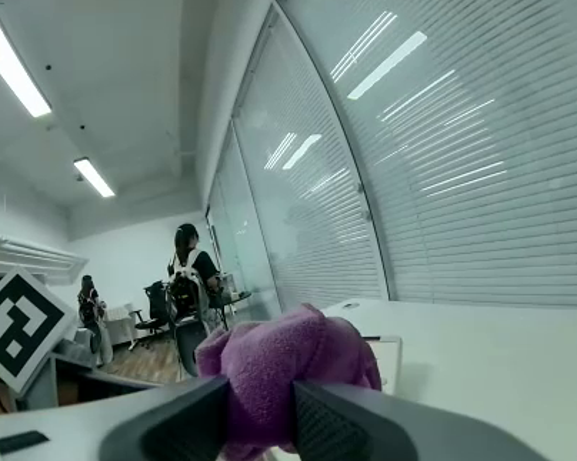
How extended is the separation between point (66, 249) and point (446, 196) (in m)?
5.574

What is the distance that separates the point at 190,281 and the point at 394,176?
1446 mm

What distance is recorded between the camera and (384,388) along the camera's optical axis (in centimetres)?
22.6

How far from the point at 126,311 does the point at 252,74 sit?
413.2 cm

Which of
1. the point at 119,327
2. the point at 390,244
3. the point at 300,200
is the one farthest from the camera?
the point at 119,327

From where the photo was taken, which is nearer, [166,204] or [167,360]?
[167,360]

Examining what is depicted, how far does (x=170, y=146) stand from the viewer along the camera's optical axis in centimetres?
345.9

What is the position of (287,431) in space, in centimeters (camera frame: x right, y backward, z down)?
(0.3, -7.7, 9.6)

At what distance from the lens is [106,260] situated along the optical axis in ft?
11.306

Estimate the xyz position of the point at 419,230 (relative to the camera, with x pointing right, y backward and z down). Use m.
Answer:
(0.413, -0.650, -0.010)

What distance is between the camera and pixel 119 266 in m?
3.534

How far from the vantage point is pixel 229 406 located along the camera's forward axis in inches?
3.13

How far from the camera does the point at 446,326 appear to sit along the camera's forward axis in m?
0.439

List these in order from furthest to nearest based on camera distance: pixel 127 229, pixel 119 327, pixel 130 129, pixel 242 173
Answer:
pixel 127 229, pixel 119 327, pixel 130 129, pixel 242 173

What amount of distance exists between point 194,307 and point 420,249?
4.900ft

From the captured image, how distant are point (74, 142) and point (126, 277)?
2.708 meters

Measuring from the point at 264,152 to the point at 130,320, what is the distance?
13.410 ft

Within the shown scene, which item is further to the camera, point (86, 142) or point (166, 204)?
point (166, 204)

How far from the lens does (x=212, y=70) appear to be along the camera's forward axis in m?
2.065

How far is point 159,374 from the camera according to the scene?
1.938 meters

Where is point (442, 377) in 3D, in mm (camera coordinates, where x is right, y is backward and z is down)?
(261, -269, 224)

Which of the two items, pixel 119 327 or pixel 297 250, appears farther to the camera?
pixel 119 327

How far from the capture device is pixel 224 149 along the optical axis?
2.288 metres
